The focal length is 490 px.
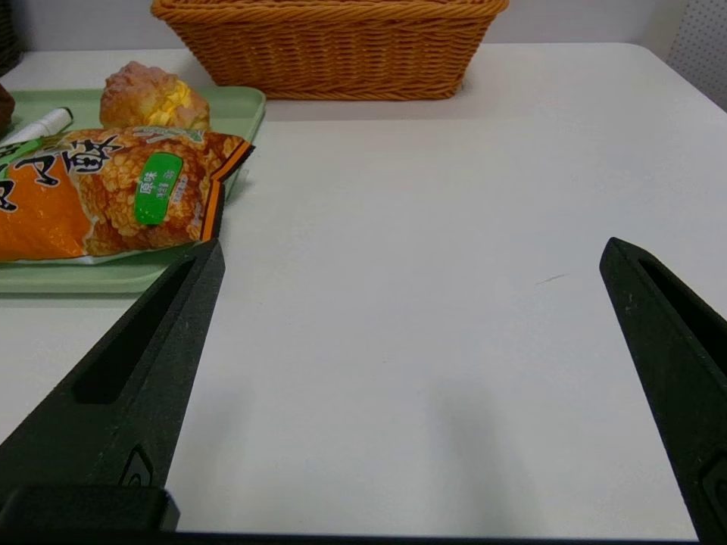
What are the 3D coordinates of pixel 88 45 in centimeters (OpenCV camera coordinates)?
(-33.0, -27.2, 59.0)

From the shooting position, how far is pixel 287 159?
1.246 feet

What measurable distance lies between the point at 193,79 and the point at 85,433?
0.513 m

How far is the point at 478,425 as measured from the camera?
0.205 m

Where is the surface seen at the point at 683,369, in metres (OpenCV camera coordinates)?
(0.056, 0.017, 0.084)

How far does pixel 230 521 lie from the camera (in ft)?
0.587

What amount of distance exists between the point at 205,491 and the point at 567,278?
0.208 m

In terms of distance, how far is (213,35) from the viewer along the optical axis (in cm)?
40.5

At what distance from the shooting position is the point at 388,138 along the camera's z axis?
0.401 meters

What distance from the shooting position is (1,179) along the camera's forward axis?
10.46 inches

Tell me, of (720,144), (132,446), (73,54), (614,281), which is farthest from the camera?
(73,54)

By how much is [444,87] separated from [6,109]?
0.376 meters

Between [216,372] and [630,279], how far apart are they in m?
0.184

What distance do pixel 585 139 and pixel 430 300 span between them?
228 millimetres

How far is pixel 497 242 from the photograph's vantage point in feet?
0.973

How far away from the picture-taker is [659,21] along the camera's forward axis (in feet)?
1.825

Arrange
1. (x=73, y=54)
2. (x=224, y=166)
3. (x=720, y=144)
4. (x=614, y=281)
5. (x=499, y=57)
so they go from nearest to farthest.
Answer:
(x=614, y=281)
(x=224, y=166)
(x=720, y=144)
(x=499, y=57)
(x=73, y=54)

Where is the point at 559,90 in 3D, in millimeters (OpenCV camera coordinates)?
(187, -174, 467)

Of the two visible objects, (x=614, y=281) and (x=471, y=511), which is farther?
(x=471, y=511)

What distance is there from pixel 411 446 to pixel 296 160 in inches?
9.83

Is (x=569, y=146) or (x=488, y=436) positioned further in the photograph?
(x=569, y=146)

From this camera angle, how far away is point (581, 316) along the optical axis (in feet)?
0.818

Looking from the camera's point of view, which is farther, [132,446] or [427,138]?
[427,138]
